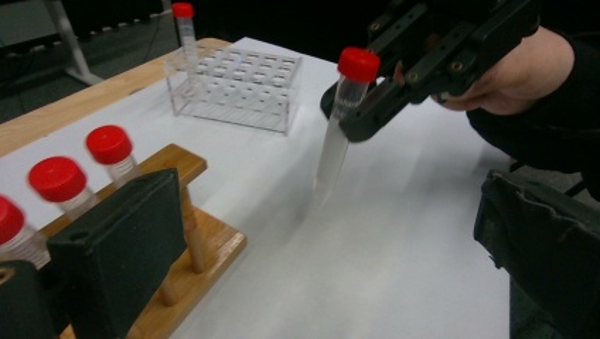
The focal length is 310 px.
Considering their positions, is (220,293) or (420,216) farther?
(420,216)

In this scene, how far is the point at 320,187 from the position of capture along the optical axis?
218 mm

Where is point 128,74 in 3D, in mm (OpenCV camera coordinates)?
(-291, -162, 516)

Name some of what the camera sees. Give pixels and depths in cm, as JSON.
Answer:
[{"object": "carried tube", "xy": [343, 112], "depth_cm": 17.8}]

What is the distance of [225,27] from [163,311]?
4.961ft

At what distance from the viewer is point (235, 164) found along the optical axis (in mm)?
350

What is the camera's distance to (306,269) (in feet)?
0.856

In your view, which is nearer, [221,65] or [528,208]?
[528,208]

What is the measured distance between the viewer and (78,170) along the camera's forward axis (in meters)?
0.147

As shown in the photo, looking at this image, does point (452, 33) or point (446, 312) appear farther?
point (446, 312)

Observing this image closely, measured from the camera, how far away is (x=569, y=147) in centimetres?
27.9

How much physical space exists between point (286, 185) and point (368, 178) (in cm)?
9.4

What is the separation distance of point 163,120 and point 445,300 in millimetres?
371

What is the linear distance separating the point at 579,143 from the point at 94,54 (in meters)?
2.267

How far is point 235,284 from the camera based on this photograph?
24.6cm

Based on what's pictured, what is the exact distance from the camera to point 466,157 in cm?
39.2

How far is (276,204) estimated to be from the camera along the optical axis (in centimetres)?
31.2

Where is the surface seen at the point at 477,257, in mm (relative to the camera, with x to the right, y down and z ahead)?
(164, 81, 282)
